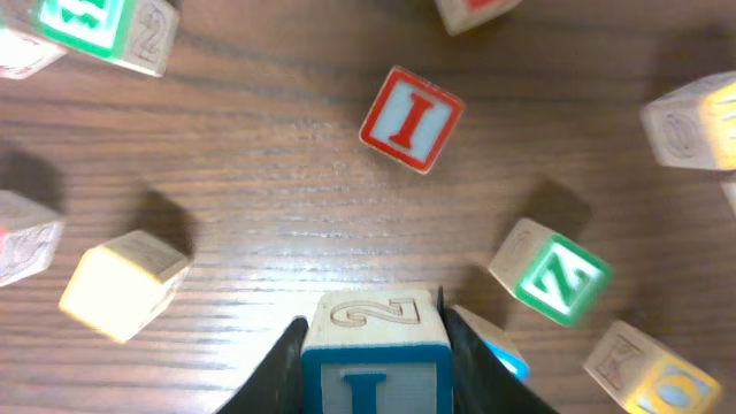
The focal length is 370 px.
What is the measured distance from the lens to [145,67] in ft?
0.50

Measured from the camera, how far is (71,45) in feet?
0.44

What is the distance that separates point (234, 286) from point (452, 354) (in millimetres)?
135

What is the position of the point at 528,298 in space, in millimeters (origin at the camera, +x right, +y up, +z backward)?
(65, -37, -147)

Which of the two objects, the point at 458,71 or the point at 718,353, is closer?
the point at 458,71

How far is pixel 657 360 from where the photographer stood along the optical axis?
0.15m

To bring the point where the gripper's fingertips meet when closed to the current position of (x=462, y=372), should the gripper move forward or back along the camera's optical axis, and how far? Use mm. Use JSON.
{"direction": "back", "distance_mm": 28}

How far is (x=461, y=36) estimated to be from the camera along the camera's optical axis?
0.16 metres

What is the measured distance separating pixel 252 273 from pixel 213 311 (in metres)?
0.03

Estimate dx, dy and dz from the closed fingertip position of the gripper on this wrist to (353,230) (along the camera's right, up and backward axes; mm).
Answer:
(-5, 23, -80)

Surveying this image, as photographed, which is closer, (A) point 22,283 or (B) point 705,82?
(B) point 705,82

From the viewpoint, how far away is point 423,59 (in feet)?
0.53

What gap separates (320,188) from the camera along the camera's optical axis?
17.2cm

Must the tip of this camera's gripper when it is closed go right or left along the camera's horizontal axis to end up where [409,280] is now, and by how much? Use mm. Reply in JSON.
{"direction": "right", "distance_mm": 22}

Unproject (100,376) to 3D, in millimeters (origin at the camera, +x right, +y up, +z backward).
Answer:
(-135, -88, -189)

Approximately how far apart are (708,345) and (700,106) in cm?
12.5

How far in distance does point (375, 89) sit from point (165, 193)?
108 millimetres

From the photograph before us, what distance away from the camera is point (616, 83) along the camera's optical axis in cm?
16.3

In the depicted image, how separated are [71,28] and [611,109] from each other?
218mm

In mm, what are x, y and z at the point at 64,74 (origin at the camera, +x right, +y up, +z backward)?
(-133, 58, -164)

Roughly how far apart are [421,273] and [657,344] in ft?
0.34

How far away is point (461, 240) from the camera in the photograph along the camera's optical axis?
175 millimetres

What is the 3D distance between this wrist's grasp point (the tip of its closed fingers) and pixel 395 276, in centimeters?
8.5

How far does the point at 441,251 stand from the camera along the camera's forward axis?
176 millimetres
